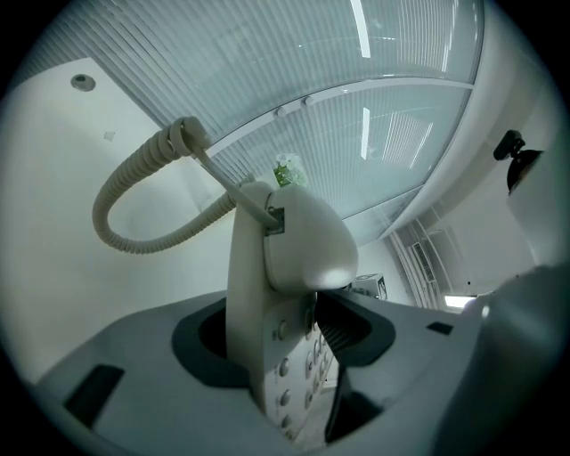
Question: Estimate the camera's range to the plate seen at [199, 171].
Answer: no plate in this image

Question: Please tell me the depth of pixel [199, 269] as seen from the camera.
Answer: 10.6in

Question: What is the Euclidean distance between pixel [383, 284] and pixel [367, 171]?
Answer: 29.8in

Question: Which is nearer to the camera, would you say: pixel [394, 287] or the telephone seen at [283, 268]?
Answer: the telephone seen at [283, 268]

